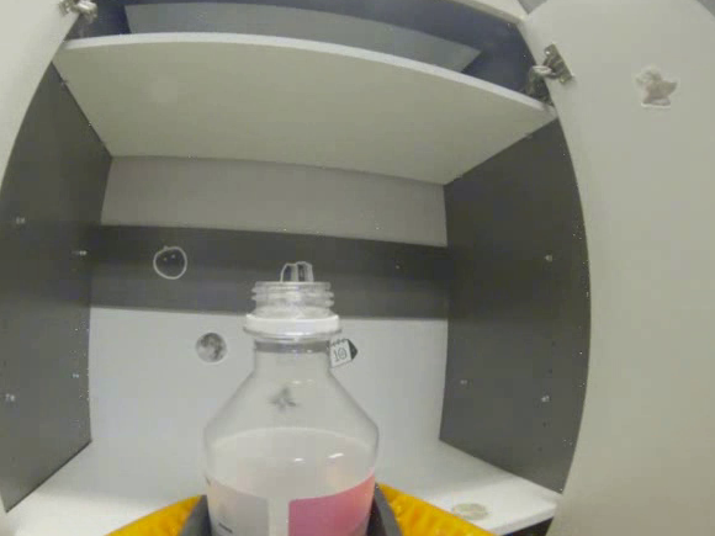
> Checking: how far is point x=277, y=535 from my camera right now? Answer in cm. Number only.
9.6
> Point x=539, y=240 and point x=439, y=491: distance? Answer in cm. Number only.
32.8
> Say which is nearer to the lens: point x=37, y=125 or point x=112, y=378.
point x=37, y=125
